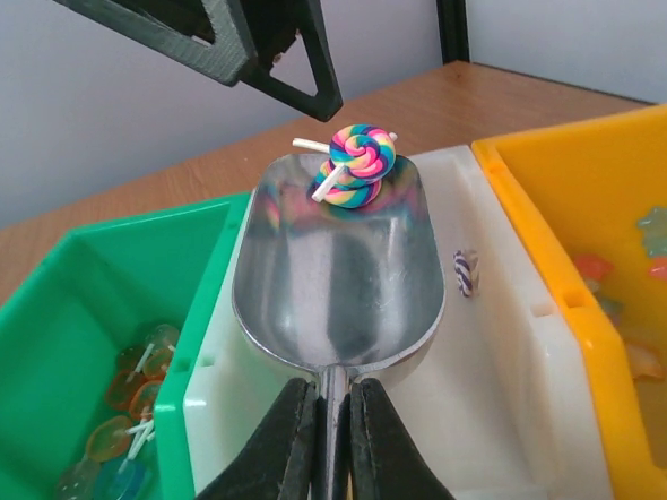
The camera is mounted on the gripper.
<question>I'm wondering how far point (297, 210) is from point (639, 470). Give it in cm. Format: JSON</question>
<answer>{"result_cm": 12.6}</answer>
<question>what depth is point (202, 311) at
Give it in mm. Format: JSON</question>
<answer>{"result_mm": 176}</answer>
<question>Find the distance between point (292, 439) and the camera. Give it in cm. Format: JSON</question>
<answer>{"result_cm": 6.5}</answer>
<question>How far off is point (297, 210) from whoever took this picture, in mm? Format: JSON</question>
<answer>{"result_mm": 163}</answer>
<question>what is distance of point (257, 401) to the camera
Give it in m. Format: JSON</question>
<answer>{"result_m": 0.160}</answer>
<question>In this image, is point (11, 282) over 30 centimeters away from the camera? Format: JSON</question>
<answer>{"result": true}</answer>
